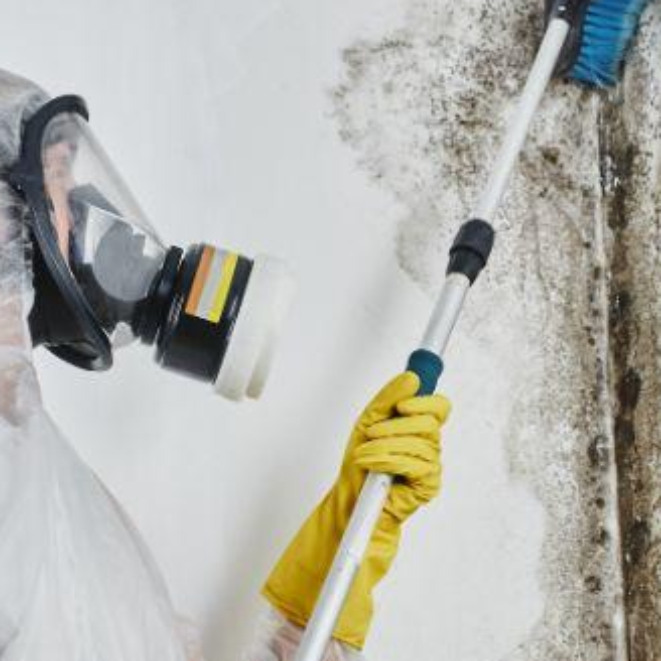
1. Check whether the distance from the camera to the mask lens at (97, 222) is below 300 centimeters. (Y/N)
Y
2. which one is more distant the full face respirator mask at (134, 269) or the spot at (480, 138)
spot at (480, 138)
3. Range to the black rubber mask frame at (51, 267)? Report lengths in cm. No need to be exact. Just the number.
176
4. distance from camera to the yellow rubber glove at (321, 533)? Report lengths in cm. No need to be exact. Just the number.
201
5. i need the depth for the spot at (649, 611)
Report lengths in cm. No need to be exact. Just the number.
215
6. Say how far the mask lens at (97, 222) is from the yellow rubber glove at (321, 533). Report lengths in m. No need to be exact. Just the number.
0.38
